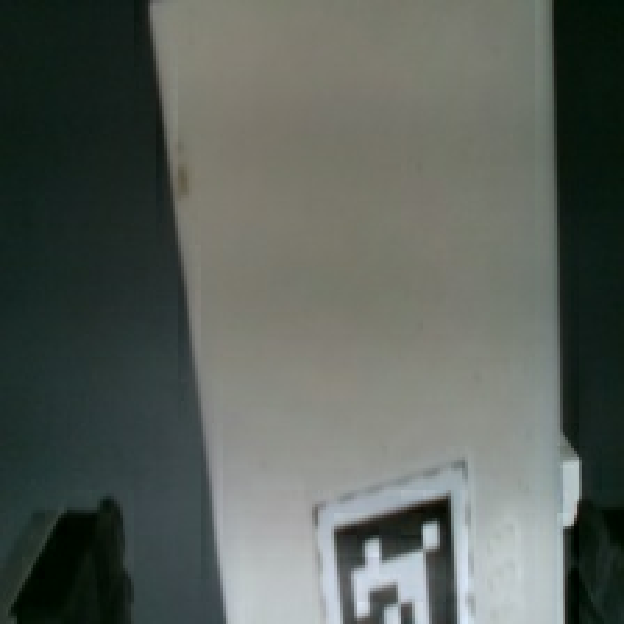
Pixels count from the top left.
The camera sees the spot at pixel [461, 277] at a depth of 7.0 centimeters.
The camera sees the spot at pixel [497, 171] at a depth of 6.8 centimeters.
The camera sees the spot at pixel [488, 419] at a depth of 7.3 centimeters.
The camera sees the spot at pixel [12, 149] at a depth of 24.2 centimeters.
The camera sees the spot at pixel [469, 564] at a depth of 7.6 centimeters.
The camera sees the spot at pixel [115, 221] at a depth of 24.6 centimeters.
